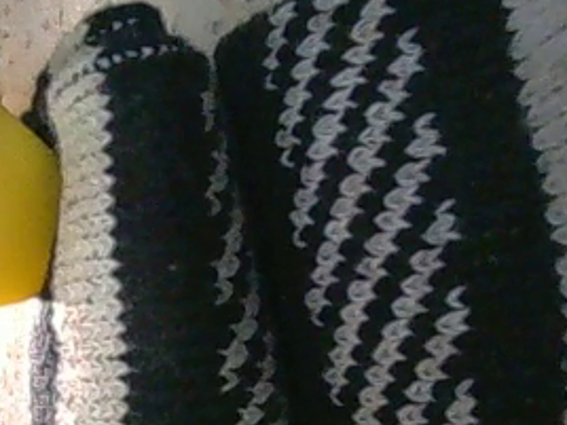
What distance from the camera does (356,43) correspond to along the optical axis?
8.0 cm

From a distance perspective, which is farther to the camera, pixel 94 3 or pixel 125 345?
pixel 94 3

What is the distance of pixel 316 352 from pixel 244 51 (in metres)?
0.03

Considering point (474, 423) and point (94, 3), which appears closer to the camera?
point (474, 423)

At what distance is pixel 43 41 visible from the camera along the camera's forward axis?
0.14 m

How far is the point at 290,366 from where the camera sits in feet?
0.27

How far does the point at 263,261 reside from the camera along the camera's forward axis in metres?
0.09

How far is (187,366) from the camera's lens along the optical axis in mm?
74

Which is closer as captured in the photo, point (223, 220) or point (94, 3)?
point (223, 220)

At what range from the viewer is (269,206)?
0.09m

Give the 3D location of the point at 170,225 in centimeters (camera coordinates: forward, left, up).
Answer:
(7.6, 1.0, -0.1)

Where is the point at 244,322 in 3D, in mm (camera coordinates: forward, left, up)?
(78, 4, -10)

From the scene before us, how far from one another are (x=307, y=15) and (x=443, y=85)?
0.056 ft

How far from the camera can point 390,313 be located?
0.248ft

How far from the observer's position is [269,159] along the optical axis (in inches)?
3.34

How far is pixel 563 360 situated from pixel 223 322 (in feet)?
0.10

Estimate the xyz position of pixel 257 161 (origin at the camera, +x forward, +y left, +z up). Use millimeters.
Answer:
(86, 3, 5)

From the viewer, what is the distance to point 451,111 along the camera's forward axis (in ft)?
0.24
